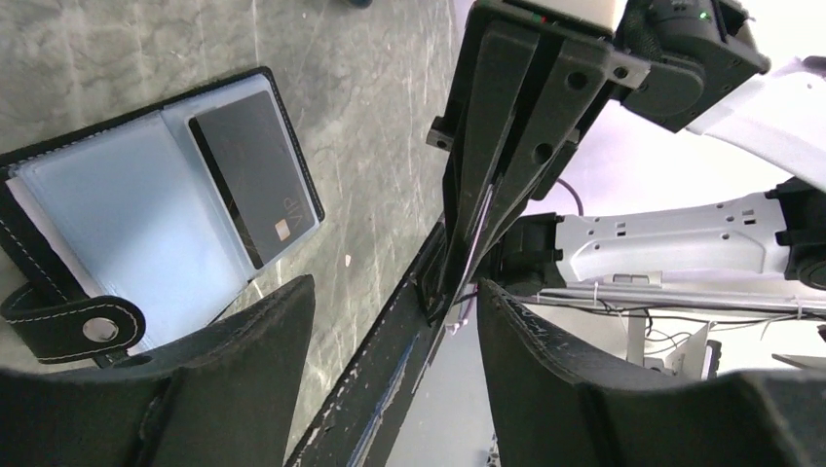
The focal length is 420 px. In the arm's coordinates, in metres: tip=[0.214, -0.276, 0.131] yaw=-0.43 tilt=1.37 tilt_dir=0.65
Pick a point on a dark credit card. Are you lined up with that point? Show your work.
Dark credit card: at (239, 133)
Going straight down, the gripper lands at: (184, 286)
Offset right in the picture ~ 0.017 m
Offset up in the picture ~ 0.079 m
Picture right, in the arm's axes = (cos(yaw), sin(yaw)) = (cos(-0.43), sin(-0.43)) = (0.909, -0.417)
Picture up, in the arm's axes = (-sin(yaw), cos(yaw)) = (0.417, 0.909)
Move = offset right * picture right + offset up * picture up = 0.017 * (0.909, -0.417) + 0.079 * (0.417, 0.909) = (0.048, 0.065) m
Target = tip + move = (0.214, -0.276) + (0.048, 0.065) = (0.262, -0.211) m
Distance to move = sqrt(0.048**2 + 0.065**2) = 0.081 m
Lined up (within 0.02 m)? 0.081 >= 0.02, so no
